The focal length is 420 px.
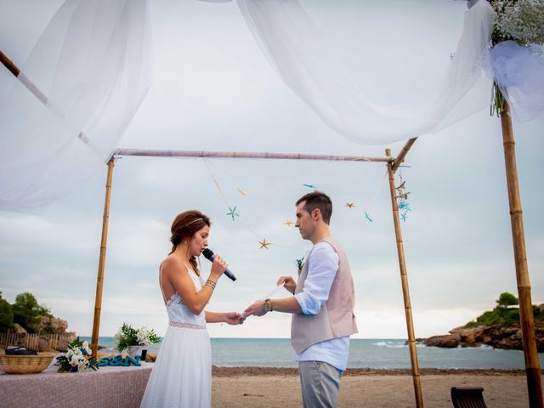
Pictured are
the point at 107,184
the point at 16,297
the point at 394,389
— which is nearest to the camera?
the point at 107,184

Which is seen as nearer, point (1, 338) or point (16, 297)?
point (1, 338)

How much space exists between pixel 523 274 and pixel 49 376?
10.4 ft

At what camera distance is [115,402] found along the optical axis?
9.12 feet

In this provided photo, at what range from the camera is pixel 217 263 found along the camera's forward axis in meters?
2.69

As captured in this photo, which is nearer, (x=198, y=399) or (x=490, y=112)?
(x=198, y=399)

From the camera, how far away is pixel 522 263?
9.97 ft

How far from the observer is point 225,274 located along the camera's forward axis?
2910 mm

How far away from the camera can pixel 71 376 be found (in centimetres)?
254

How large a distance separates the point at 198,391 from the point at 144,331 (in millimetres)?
1620

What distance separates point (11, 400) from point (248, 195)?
3.39 meters

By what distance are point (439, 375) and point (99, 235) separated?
11.0 meters

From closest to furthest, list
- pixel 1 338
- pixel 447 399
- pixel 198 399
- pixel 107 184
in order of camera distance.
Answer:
pixel 198 399
pixel 107 184
pixel 447 399
pixel 1 338

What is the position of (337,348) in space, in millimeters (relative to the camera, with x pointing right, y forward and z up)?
(375, 2445, -836)

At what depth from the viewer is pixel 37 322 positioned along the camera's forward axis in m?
36.3

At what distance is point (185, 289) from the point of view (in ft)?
8.46

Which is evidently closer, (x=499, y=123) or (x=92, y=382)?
(x=92, y=382)

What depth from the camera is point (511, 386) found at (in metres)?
9.36

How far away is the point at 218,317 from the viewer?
3.30m

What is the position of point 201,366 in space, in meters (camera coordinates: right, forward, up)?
(-0.44, 2.63, -1.01)

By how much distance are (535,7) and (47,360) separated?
13.0 feet

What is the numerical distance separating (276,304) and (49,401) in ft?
4.57

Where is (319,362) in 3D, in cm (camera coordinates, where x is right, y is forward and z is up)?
(27, 238, -89)
